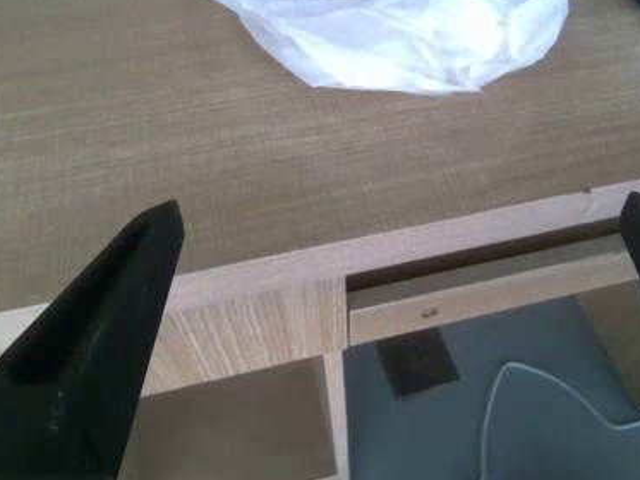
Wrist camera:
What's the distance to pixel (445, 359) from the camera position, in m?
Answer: 0.988 m.
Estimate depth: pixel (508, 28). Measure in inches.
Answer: 10.4 in.
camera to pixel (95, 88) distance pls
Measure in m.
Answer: 0.329 m.
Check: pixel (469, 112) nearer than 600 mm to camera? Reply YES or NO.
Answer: YES.
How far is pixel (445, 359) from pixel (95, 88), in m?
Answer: 0.803 m.
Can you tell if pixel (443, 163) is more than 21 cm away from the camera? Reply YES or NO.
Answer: YES.
